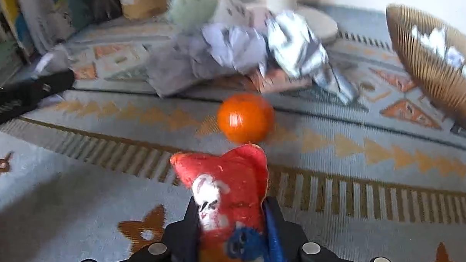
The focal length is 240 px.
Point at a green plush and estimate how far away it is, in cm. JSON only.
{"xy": [191, 3], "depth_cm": 18.0}
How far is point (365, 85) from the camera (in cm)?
21.2
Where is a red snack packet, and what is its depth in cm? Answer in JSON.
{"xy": [228, 224], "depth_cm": 9.1}
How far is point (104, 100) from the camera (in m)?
0.213
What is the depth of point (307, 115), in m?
0.184
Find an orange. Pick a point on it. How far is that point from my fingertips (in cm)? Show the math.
Where the fingertips would meet: pixel (232, 205), depth: about 12.9 cm
Orange: pixel (245, 117), depth: about 14.6 cm
Forward = object depth - fingertip depth = 14.6 - 12.9 = 1.7 cm
Right of the fingertips: about 0.8 cm
Down from the fingertips: about -5.1 cm
Distance = sqrt(forward^2 + right^2 + down^2) = sqrt(1.7^2 + 0.8^2 + (-5.1)^2) = 5.4 cm
